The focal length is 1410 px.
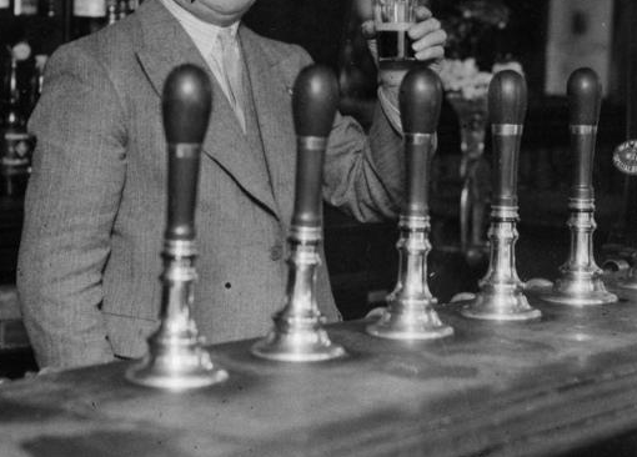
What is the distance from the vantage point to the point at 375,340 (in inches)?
72.4

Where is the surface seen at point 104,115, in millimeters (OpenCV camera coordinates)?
(-345, -182, 2279)

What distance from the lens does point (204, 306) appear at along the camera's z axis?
2383mm

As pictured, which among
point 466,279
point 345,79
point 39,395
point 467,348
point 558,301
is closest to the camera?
point 39,395

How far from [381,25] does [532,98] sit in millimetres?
4417

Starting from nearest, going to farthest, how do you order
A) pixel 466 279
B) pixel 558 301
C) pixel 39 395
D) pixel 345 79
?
pixel 39 395 < pixel 558 301 < pixel 466 279 < pixel 345 79

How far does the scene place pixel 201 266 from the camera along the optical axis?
2377 millimetres

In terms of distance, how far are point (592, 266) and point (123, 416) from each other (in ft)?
3.35

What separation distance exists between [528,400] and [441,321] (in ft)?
1.32

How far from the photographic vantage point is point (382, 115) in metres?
2.36

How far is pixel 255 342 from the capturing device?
1775 millimetres

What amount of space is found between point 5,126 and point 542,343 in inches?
95.3

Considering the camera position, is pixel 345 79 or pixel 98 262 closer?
pixel 98 262

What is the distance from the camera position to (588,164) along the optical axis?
2.12m

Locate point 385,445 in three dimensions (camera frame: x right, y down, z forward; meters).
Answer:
(0.07, 0.21, 1.38)

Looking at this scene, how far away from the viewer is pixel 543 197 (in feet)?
17.9

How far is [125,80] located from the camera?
2.32 metres

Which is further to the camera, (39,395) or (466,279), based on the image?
(466,279)

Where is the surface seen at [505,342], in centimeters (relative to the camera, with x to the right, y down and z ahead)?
(25, 15, 185)

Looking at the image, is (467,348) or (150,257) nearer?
(467,348)

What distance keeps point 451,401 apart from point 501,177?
516 millimetres

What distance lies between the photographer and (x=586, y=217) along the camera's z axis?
2.13 meters

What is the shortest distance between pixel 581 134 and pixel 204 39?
0.73 metres
